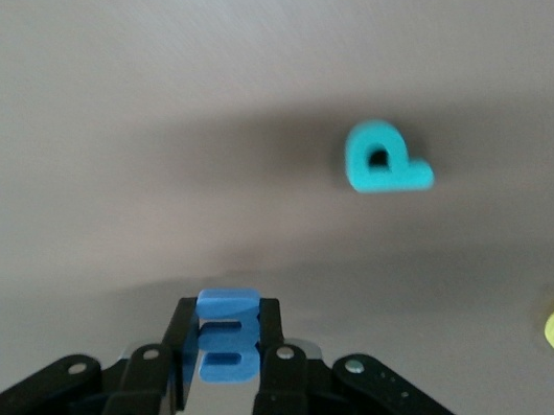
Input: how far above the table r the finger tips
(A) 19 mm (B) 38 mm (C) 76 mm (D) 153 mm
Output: A
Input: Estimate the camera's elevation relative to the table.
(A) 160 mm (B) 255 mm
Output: A
